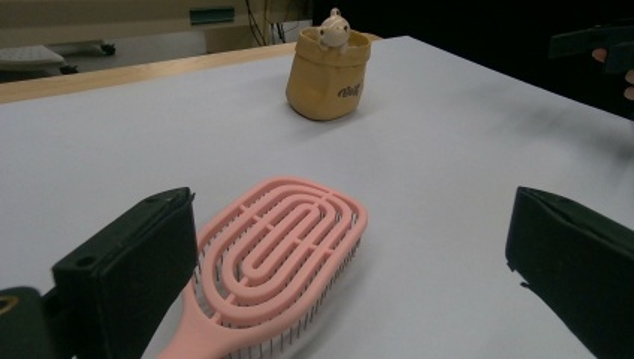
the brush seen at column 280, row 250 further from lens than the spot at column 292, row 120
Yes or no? No
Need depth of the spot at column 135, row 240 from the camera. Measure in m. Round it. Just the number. 0.06
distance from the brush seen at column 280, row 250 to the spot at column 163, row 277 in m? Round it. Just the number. 0.10
